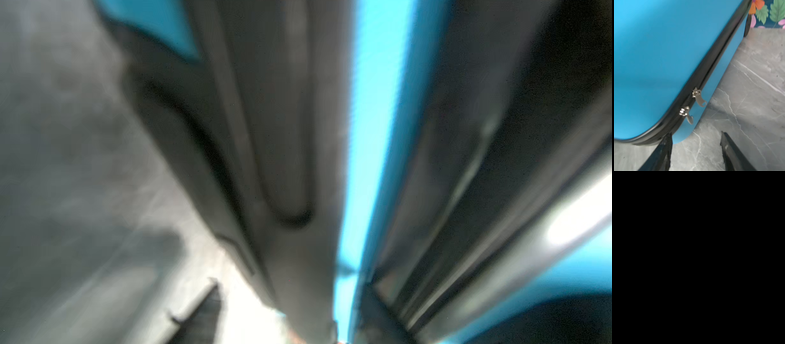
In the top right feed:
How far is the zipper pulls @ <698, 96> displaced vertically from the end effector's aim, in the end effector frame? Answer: 0.016 meters up
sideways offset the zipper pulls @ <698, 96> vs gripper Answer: 0.005 meters right
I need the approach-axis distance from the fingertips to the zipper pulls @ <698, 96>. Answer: 0.043 meters
